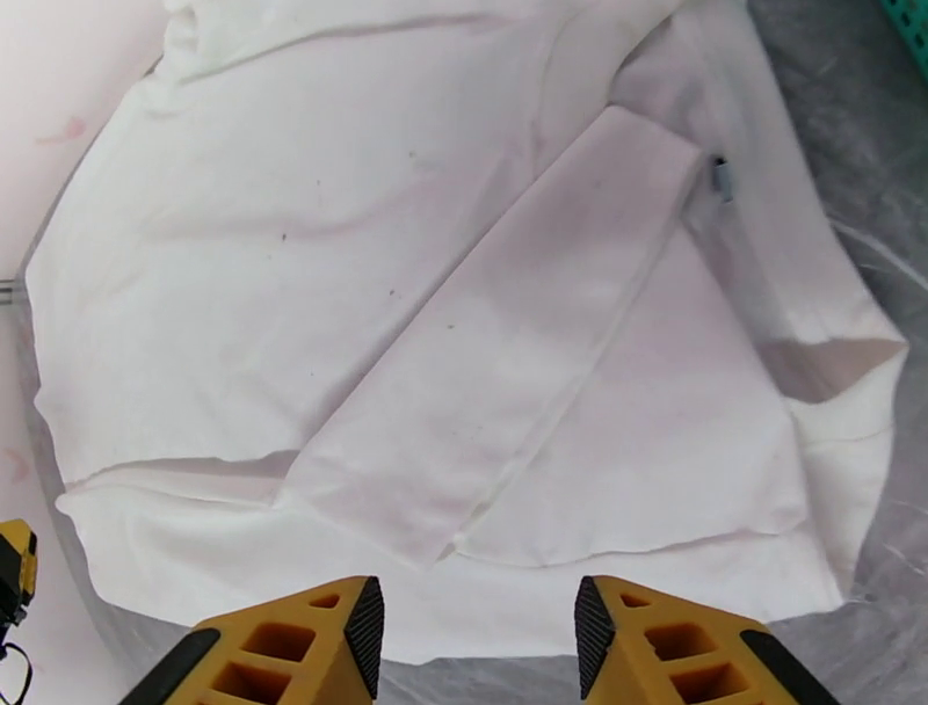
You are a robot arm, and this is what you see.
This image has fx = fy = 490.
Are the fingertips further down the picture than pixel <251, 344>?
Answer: yes
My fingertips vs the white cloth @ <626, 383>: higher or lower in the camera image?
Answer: lower
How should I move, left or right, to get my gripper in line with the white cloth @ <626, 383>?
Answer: right
